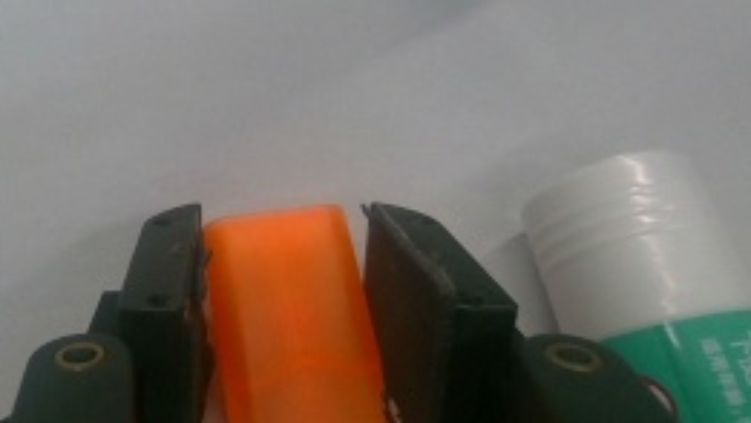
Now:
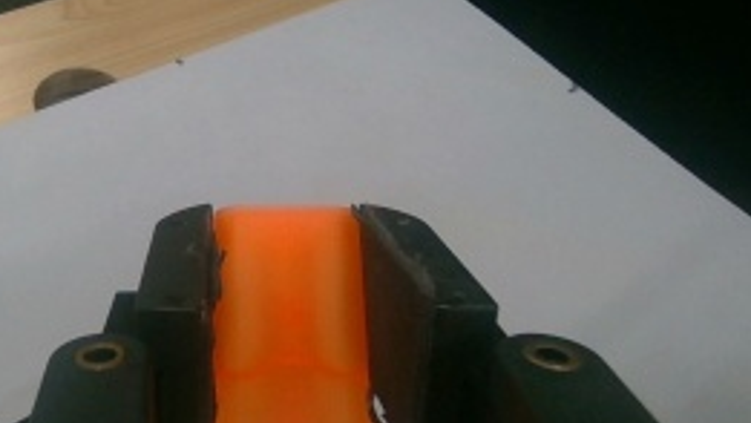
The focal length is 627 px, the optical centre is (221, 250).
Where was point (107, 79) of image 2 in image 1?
out of view
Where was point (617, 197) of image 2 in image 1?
out of view
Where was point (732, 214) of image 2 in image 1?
out of view
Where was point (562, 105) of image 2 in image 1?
out of view
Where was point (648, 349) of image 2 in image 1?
out of view
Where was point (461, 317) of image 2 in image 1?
on the gripper
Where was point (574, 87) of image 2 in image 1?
out of view
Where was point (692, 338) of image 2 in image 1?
out of view
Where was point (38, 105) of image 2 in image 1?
out of view
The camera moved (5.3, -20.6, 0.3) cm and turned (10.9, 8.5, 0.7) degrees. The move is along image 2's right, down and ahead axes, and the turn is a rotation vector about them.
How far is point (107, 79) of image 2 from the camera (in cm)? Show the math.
In image 1: out of view, so can't triangulate
Depth ≈ 34.6 cm
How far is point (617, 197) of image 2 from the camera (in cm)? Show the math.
In image 1: out of view, so can't triangulate
Depth ≈ 31.8 cm
